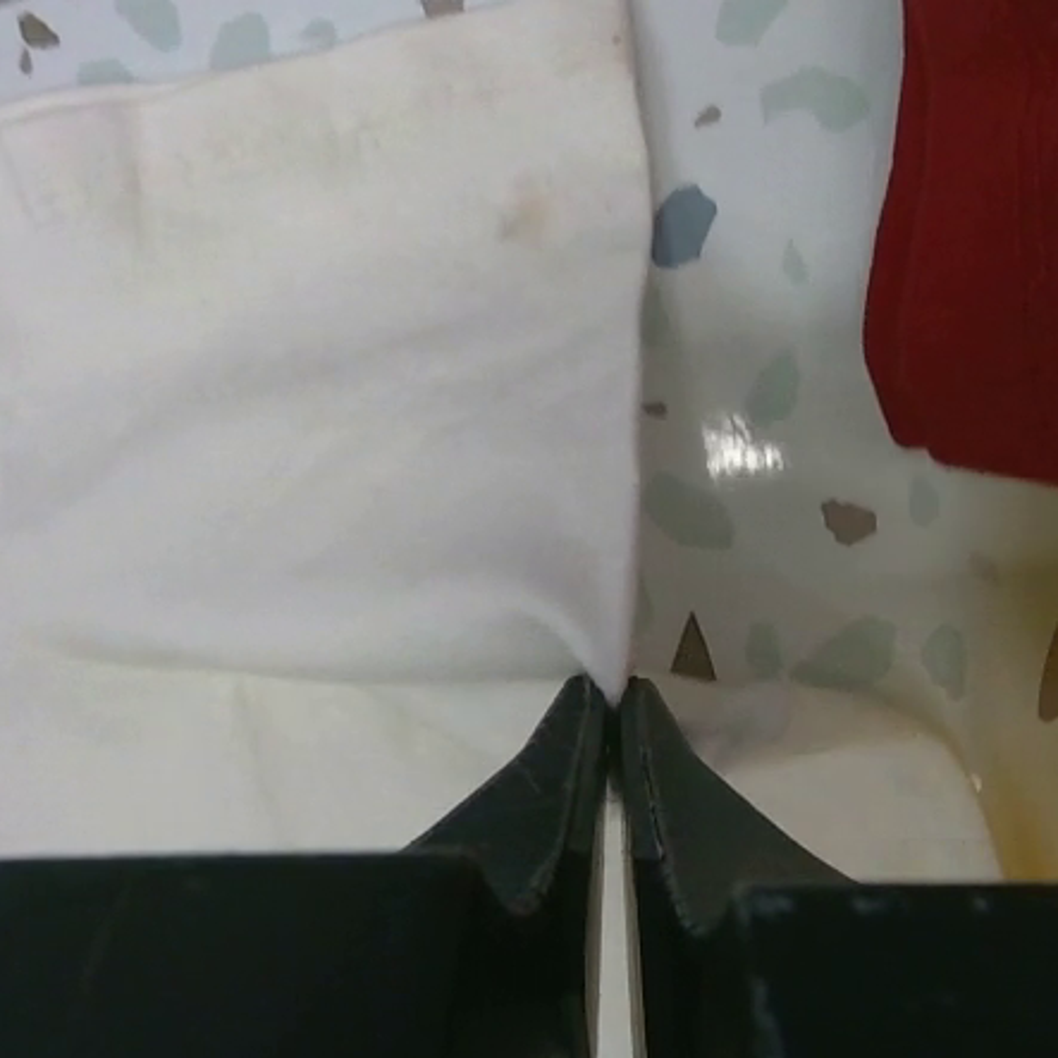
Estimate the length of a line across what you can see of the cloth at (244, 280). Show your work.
True size: about 12.1 cm
Endpoints: (244, 70), (244, 669)
Size in pixels = 669 - 70 = 599 px
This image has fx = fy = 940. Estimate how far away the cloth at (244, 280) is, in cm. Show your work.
Distance = focal length * true size / size in pixels = 940 * 12.1 / 599 = 19.0 cm
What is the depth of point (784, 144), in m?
0.175
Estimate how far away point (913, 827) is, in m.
0.191
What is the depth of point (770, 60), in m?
0.173
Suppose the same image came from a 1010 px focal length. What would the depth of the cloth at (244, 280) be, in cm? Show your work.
Distance = focal length * true size / size in pixels = 1010 * 12.1 / 599 = 20.4 cm
